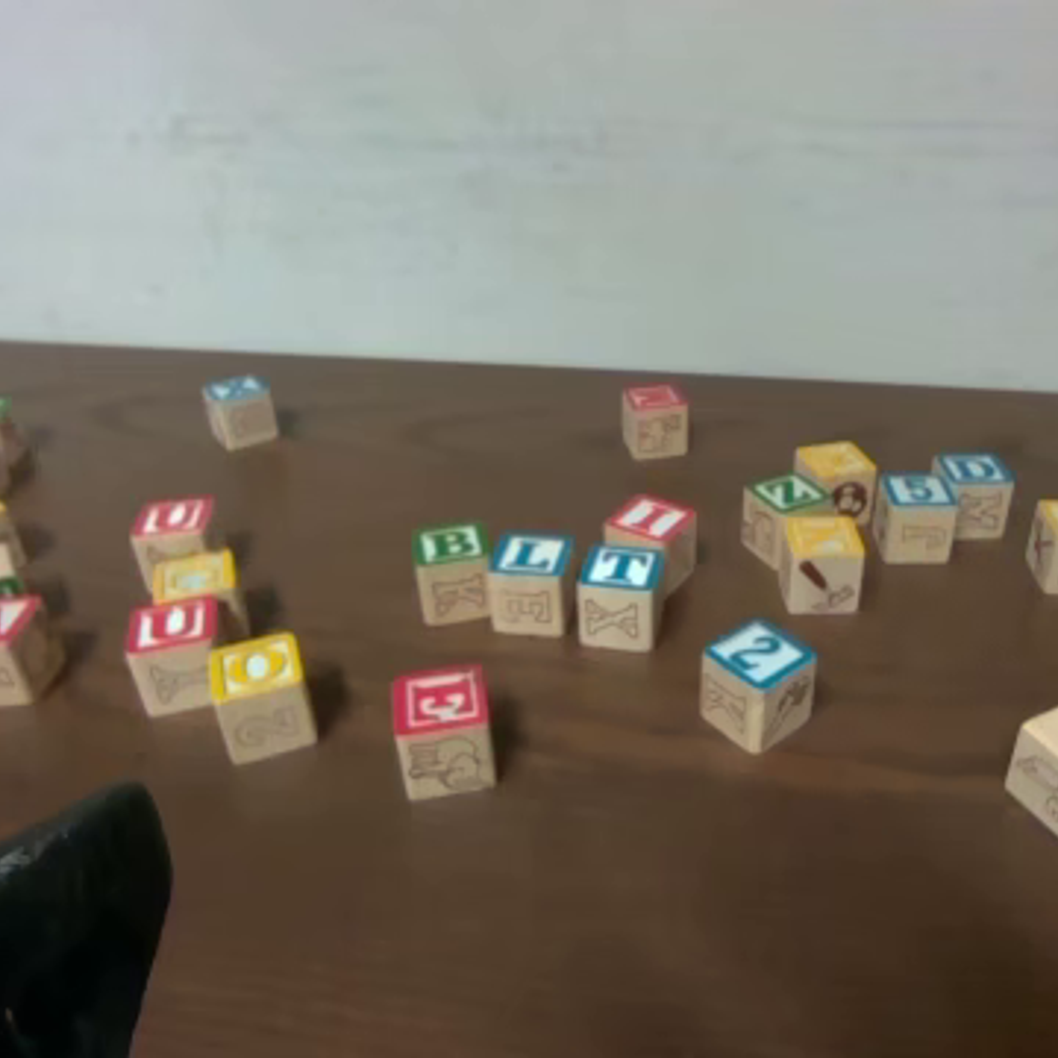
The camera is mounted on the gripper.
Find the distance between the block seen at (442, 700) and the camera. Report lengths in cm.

31.4

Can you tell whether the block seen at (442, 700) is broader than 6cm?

Nope

